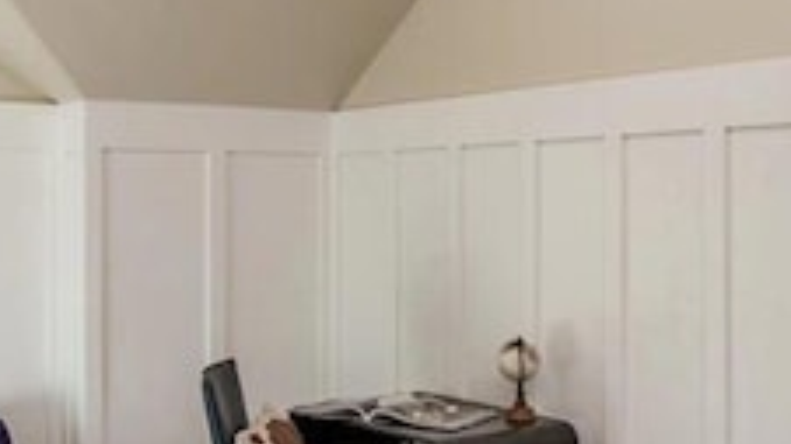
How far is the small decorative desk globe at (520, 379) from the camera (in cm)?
340.8
